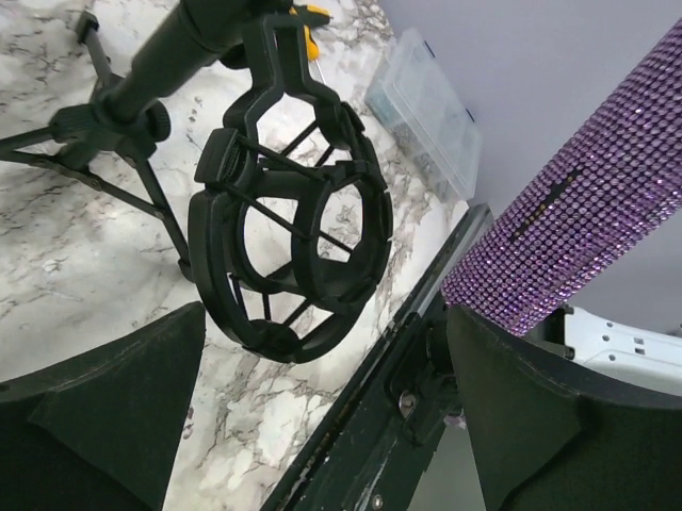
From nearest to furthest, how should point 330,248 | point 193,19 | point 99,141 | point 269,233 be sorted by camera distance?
point 193,19, point 99,141, point 269,233, point 330,248

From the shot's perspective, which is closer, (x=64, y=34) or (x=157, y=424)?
(x=157, y=424)

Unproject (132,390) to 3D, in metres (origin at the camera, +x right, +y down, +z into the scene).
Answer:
(-0.050, 0.030, 0.097)

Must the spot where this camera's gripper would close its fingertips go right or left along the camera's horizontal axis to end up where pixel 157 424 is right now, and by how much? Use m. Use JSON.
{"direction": "left", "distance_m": 0.043}

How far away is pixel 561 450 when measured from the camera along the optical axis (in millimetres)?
72

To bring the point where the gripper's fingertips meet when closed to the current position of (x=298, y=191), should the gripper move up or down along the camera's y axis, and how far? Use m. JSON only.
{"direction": "up", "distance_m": 0.046}

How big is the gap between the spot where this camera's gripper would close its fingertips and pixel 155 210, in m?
0.14

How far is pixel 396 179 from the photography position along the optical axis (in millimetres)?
521

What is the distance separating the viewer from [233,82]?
1.160 ft

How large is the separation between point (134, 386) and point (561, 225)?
0.13 metres

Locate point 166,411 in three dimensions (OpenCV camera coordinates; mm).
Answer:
(-49, 42, 115)

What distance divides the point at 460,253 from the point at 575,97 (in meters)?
0.26

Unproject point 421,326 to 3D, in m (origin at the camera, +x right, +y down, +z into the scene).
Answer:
(0.090, 0.077, 0.489)

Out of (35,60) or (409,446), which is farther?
(409,446)

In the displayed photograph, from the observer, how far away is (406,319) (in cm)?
47.8

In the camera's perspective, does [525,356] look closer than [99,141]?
Yes

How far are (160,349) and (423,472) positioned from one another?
1.352 feet

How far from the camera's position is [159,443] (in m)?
0.11

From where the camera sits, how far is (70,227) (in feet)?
0.80

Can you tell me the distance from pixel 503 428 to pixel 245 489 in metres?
0.26

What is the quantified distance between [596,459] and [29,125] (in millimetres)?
299

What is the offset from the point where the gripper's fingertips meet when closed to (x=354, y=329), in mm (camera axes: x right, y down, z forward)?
(16, 48, 260)

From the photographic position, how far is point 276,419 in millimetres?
324

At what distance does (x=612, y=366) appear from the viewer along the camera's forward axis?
375 mm

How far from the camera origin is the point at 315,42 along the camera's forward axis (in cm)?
44.7

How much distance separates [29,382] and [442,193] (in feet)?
1.82

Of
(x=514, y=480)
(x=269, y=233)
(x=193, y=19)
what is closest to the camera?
(x=514, y=480)
